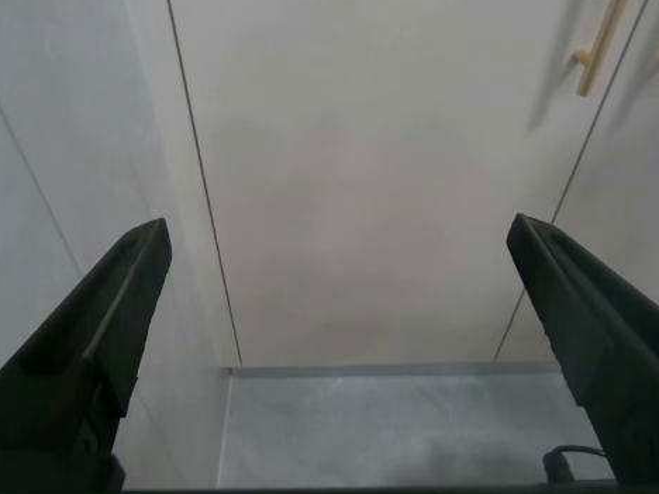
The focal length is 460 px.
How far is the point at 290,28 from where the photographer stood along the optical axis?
0.39 m

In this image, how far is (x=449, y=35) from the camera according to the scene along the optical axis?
1.308 ft

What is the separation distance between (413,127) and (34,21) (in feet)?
1.08

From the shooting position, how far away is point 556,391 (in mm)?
818

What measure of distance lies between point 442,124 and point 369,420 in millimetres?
527

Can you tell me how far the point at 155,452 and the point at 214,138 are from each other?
30.8 cm

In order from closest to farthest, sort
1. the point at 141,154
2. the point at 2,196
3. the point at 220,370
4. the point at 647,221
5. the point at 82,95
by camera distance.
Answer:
the point at 2,196 < the point at 82,95 < the point at 141,154 < the point at 647,221 < the point at 220,370

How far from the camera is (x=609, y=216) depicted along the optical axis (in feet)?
1.75

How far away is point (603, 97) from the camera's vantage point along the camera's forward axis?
44.1 centimetres

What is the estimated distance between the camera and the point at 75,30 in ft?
0.90

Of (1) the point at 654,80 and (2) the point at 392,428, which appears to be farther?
(2) the point at 392,428

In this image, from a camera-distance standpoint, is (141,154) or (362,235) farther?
(362,235)

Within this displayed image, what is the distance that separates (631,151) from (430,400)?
1.649 feet

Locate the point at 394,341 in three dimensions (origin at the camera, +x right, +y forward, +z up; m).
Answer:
(0.099, 0.699, -0.143)

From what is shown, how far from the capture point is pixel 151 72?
1.347 ft

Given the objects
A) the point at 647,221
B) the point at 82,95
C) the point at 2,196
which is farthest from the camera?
the point at 647,221

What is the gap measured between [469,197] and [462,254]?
8.7 cm

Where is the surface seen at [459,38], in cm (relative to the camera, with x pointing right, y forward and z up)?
(11.2, 40.1, 18.0)

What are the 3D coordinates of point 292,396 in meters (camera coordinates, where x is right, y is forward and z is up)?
(-0.065, 0.786, -0.258)

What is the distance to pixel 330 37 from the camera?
0.40 metres

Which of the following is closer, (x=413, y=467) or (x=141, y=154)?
(x=141, y=154)

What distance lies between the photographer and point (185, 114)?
0.44 meters

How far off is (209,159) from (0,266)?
28.7 centimetres
